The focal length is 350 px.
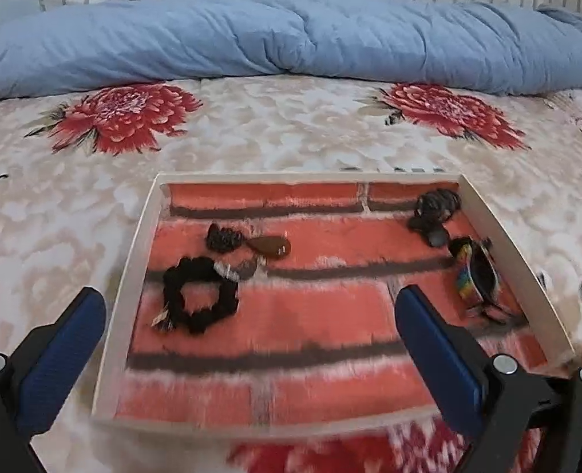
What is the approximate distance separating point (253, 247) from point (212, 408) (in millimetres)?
141

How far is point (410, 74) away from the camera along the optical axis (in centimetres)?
63.5

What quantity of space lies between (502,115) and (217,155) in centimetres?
56.0

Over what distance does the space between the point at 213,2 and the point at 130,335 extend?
0.673 meters

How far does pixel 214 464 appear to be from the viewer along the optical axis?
6.87 inches

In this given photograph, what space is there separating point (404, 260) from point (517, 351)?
13.4cm

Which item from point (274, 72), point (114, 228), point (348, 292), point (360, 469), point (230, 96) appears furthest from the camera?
point (274, 72)

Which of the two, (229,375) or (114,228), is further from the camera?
(114,228)

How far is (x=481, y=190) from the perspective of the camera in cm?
39.5

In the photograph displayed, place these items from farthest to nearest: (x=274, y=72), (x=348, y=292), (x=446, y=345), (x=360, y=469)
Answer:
(x=274, y=72) > (x=348, y=292) > (x=360, y=469) > (x=446, y=345)

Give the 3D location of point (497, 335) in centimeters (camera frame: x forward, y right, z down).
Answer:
(24.8, 17.0, 8.5)

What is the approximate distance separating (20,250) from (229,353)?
0.229 metres

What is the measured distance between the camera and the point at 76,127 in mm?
458

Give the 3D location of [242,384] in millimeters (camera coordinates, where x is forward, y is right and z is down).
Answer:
(214, -29, 96)

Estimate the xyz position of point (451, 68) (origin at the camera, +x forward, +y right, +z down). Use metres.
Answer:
(0.627, 0.349, -0.335)

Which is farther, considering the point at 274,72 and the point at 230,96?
the point at 274,72

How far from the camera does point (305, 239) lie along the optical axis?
0.317 m

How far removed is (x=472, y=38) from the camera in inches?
24.66

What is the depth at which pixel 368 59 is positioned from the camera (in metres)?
0.613

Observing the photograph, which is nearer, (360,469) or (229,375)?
(360,469)

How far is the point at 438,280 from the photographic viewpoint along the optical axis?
0.290m

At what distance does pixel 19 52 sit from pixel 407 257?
799 millimetres

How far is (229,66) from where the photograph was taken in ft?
1.976
